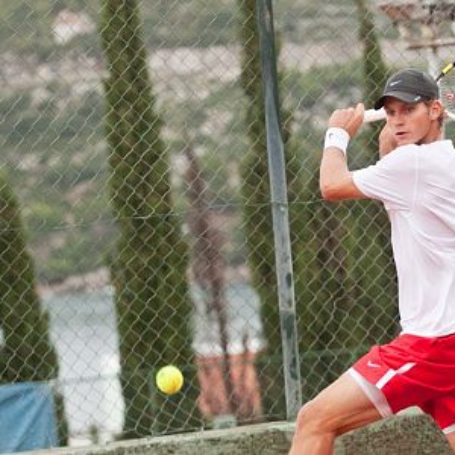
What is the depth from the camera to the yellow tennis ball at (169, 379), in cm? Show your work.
Edges: (169, 364), (169, 394)
True span across the view ≈ 13.1 cm
Span in pixels = 394 - 364 = 30 px
Focal length ≈ 2980 px
Distance from the camera = focal length · true span / span in pixels = 2980 · 13.1 / 30 = 1301.3 cm
